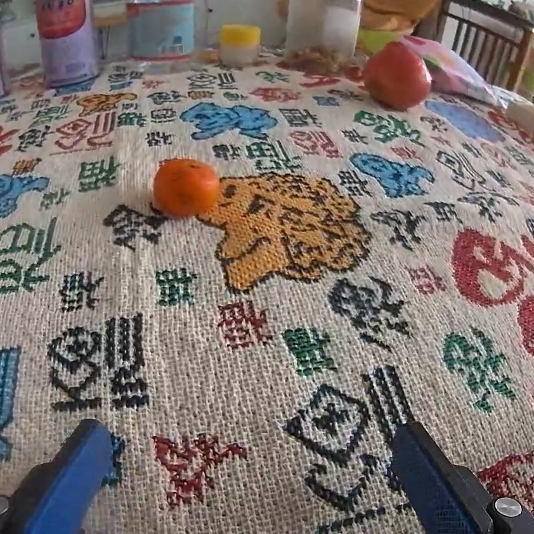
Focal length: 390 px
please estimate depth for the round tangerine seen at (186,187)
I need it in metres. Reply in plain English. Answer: The camera sees the round tangerine seen at (186,187) at a depth of 0.181 metres.
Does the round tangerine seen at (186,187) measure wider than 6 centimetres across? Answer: no
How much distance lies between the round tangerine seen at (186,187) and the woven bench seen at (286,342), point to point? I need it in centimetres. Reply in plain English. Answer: The straight-line distance between the round tangerine seen at (186,187) and the woven bench seen at (286,342) is 9.0 centimetres.
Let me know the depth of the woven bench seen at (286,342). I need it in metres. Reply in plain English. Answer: The camera sees the woven bench seen at (286,342) at a depth of 0.152 metres.
